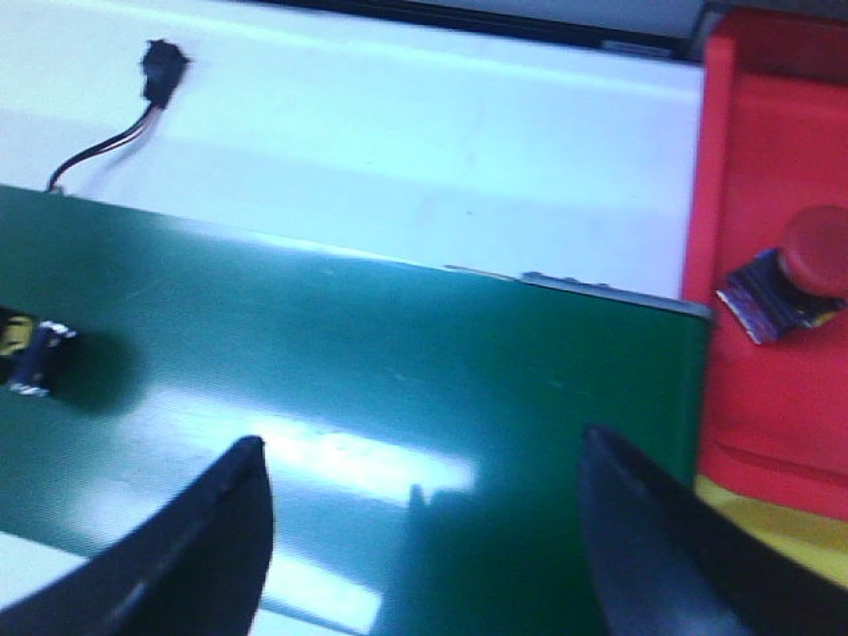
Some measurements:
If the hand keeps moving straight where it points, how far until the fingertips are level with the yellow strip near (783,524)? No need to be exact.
6 inches
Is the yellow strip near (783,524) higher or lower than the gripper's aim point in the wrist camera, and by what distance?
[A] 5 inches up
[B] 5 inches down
B
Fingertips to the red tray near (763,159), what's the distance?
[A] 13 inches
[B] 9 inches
A
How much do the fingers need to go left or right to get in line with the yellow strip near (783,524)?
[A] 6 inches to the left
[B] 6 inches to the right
B
